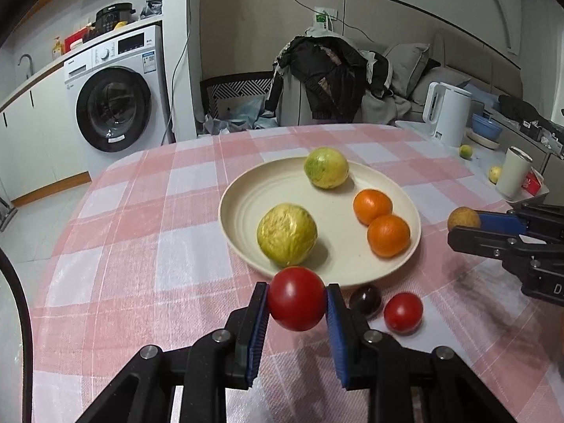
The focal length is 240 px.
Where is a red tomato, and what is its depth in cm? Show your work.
Position in the image: (295, 297)
Edges: (296, 266), (296, 331)
Apparent size = 331 - 266 = 65 px
Real size: about 3.2 cm
Distance = focal length * real size / apparent size = 240 * 3.2 / 65 = 11.8 cm
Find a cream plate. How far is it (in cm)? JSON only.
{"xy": [341, 256], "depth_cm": 22.1}
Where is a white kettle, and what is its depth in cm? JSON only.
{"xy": [446, 109], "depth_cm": 74.8}
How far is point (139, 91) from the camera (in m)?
0.955
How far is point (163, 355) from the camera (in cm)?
6.7
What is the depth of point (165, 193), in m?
0.285
